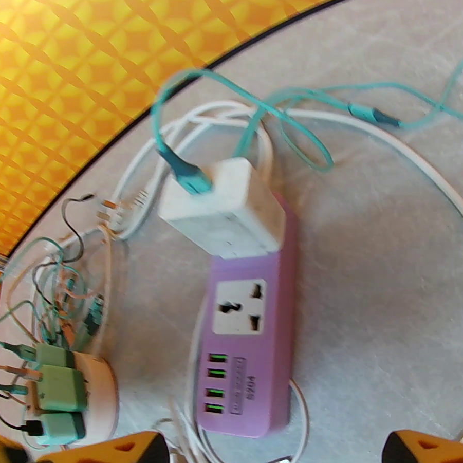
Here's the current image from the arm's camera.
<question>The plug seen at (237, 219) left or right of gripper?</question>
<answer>Left.</answer>
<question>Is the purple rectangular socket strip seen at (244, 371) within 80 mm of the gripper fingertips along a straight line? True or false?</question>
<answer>False.</answer>
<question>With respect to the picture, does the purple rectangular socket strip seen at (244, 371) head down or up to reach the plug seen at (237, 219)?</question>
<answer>Up.</answer>
